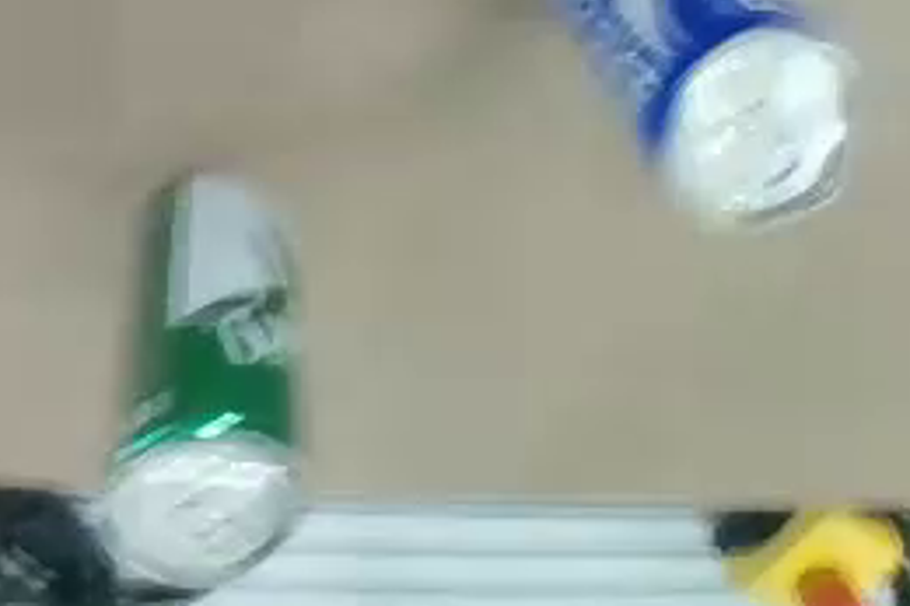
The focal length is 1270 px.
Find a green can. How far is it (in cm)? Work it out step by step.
Position in the image: (201, 502)
Opposite edges: (134, 383), (292, 383)
Apparent size = 292 - 134 = 158 px
Real size ~ 4.2 cm
Distance from the camera = focal length * real size / apparent size = 1270 * 4.2 / 158 = 33.8 cm
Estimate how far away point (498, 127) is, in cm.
42.2
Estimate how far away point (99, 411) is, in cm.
45.3
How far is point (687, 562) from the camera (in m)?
0.748
